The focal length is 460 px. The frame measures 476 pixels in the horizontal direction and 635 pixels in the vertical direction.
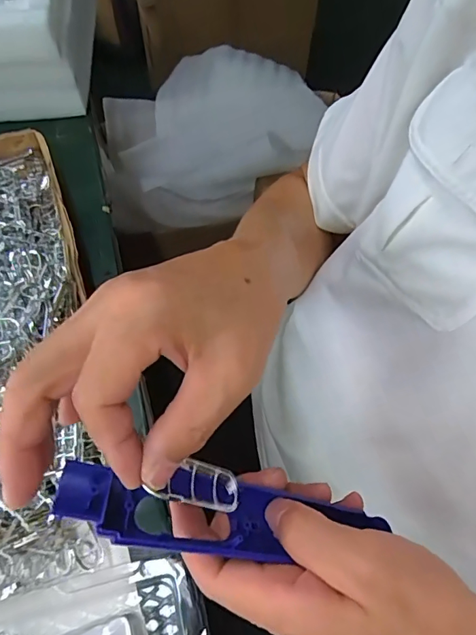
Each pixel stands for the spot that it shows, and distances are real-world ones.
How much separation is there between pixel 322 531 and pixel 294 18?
177.7 cm

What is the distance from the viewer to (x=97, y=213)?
51.2 cm

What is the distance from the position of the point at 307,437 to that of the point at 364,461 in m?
0.05

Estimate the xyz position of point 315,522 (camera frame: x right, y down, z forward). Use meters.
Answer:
(0.037, 0.098, 0.218)

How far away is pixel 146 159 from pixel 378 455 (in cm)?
79.7

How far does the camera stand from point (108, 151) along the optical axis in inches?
42.03

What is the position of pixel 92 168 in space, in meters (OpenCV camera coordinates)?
(-0.174, -0.178, 0.545)

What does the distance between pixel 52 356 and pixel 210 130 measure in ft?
2.99

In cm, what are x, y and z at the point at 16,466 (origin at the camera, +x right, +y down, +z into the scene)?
(-9.4, 6.3, 19.3)

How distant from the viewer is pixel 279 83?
1095mm

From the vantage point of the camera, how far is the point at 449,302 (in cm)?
28.0

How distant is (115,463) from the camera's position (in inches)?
7.69

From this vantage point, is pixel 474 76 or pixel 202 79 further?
pixel 202 79

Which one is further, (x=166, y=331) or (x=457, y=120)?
(x=457, y=120)

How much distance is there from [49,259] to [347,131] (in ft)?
1.01

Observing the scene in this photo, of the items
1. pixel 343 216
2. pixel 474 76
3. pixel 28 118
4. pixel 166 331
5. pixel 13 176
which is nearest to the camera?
pixel 166 331

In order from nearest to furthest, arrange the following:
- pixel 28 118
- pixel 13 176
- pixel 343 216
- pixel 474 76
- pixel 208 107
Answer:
pixel 474 76 → pixel 343 216 → pixel 13 176 → pixel 28 118 → pixel 208 107

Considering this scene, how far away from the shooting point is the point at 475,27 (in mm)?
237

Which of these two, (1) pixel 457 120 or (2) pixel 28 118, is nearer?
(1) pixel 457 120

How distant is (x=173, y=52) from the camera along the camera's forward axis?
1509 mm

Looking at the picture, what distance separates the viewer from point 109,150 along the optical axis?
106.4cm

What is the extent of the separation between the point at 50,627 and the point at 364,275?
0.33m

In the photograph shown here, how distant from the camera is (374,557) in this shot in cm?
20.3
